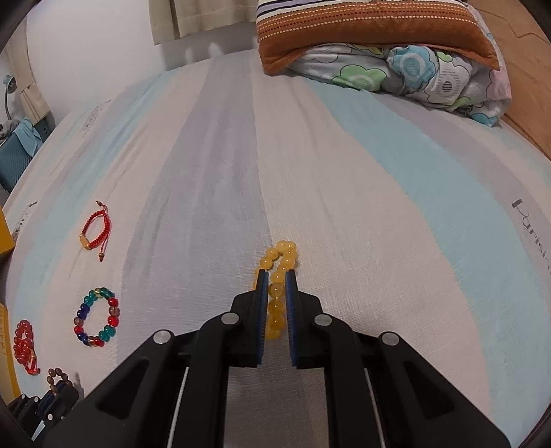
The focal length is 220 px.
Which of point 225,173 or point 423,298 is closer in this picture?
point 423,298

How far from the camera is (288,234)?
19.2 centimetres

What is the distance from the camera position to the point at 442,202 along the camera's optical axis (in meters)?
0.20

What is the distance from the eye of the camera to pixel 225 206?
0.726 feet

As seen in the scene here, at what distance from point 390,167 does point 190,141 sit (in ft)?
1.02

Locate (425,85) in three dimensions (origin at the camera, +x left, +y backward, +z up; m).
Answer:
(-0.355, -0.348, 0.331)

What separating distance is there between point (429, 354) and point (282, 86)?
58.8 cm

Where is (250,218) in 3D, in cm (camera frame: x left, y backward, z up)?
(2.4, -20.8, 0.6)

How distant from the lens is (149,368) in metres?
0.04

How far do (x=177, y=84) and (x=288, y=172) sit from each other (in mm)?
646

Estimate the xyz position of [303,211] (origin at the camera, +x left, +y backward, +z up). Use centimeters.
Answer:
(-2.7, -20.8, 1.2)

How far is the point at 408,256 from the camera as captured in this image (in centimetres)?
16.5

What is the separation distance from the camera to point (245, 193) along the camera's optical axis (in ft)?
0.76

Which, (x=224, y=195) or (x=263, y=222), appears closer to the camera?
(x=263, y=222)

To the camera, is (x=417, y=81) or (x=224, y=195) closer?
(x=224, y=195)

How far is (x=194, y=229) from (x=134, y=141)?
333mm

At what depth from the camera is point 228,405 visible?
10.8 cm

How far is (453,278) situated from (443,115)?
459 mm

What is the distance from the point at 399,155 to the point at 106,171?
0.50 metres

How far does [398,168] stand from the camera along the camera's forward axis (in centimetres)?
23.9

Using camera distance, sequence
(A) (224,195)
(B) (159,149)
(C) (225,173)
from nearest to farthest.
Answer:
1. (A) (224,195)
2. (C) (225,173)
3. (B) (159,149)

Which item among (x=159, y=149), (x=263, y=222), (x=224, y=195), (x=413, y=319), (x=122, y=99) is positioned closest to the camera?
(x=413, y=319)

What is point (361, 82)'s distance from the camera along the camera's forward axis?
45.6 cm
